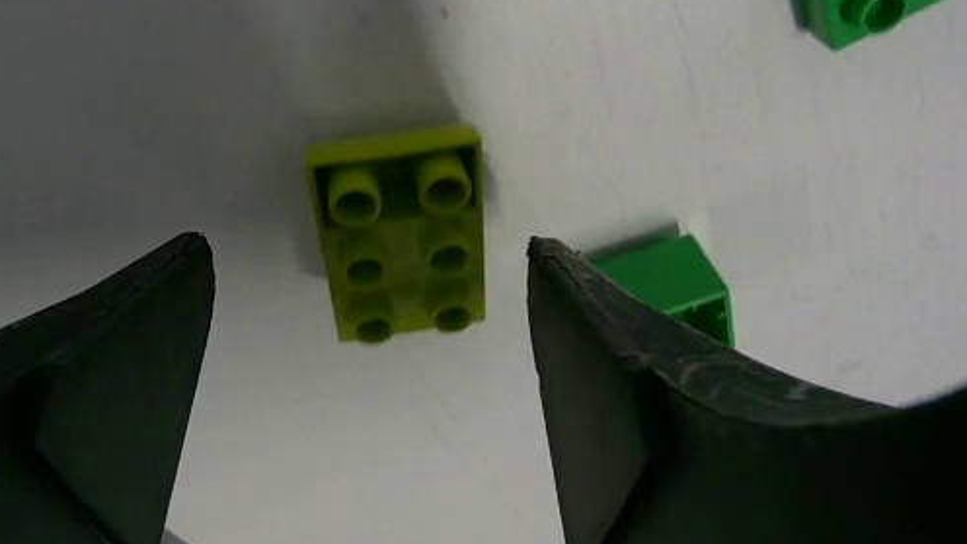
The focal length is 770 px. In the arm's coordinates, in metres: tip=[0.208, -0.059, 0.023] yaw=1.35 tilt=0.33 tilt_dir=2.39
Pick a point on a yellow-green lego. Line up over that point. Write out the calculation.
Yellow-green lego: at (394, 197)
Spot straight below the gripper: (367, 253)
Error right in the image ≈ 0.005 m
Error up in the image ≈ 0.015 m
Image right, in the arm's axes = (cos(yaw), sin(yaw)) = (cos(1.35), sin(1.35)) = (0.219, 0.976)
Image up, in the arm's axes = (-sin(yaw), cos(yaw)) = (-0.976, 0.219)
Move = error right × image right + error up × image up = 0.005 × (0.219, 0.976) + 0.015 × (-0.976, 0.219) = (-0.014, 0.008) m
Goal = tip + move = (0.208, -0.059) + (-0.014, 0.008) = (0.194, -0.051) m
Length of the move = √((-0.014)² + 0.008²) = 0.016 m
Already lined up (within 0.02 m)? 0.016 < 0.02, so yes
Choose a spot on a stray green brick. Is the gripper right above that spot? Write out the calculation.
Stray green brick: at (671, 275)
Spot straight below the gripper: (367, 253)
Error right in the image ≈ 0.066 m
Error up in the image ≈ -0.017 m
Image right, in the arm's axes = (cos(yaw), sin(yaw)) = (cos(1.35), sin(1.35)) = (0.219, 0.976)
Image up, in the arm's axes = (-sin(yaw), cos(yaw)) = (-0.976, 0.219)
Move = error right × image right + error up × image up = 0.066 × (0.219, 0.976) + (-0.017) × (-0.976, 0.219) = (0.031, 0.061) m
Goal = tip + move = (0.208, -0.059) + (0.031, 0.061) = (0.239, 0.002) m
Length of the move = √(0.031² + 0.061²) = 0.068 m
Lined up (within 0.02 m)? 0.068 ≥ 0.02, so no
